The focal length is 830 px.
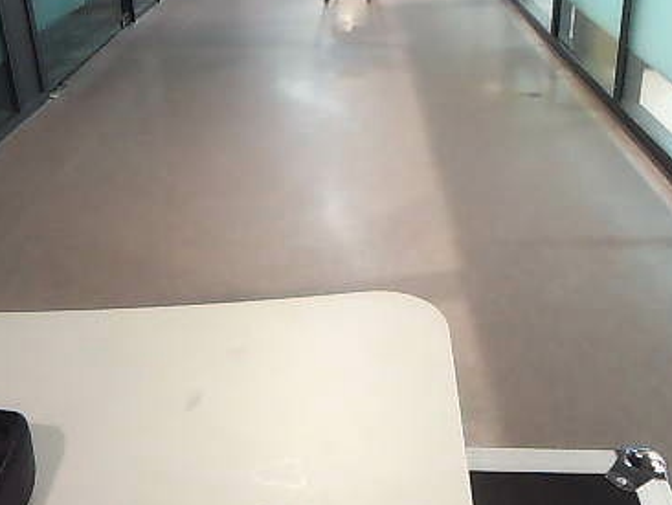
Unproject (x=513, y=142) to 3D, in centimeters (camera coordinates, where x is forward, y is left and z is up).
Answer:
(311.3, -66.8, 41.5)

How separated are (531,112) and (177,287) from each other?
1.862 meters

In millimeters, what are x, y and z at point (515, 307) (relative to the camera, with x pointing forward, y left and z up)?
(2038, -437, -134)

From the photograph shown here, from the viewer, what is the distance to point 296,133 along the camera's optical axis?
327.3cm

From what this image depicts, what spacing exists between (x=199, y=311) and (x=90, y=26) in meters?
4.236

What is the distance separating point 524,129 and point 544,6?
1.925m

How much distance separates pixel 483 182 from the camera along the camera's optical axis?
2.768m

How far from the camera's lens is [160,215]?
8.606 feet

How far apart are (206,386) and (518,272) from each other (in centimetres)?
176.7

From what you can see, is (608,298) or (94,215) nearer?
(608,298)

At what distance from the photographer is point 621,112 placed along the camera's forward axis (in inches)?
129.77

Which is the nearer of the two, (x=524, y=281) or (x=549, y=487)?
(x=549, y=487)

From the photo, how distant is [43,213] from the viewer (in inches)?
104.44

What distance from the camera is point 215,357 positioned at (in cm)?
55.7

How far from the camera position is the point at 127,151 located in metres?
3.161

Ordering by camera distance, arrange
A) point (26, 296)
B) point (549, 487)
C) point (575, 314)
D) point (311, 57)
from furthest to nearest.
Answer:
point (311, 57) → point (26, 296) → point (575, 314) → point (549, 487)

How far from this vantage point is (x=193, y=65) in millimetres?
4245

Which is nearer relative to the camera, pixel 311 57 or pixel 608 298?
pixel 608 298

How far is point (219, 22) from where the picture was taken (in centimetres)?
511.9

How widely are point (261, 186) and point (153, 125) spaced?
856 mm

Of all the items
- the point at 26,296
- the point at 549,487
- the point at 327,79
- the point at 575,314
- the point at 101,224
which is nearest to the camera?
the point at 549,487

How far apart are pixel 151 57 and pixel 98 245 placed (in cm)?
224.5

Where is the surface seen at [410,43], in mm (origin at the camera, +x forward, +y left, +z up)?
(4550, -411, 1158)
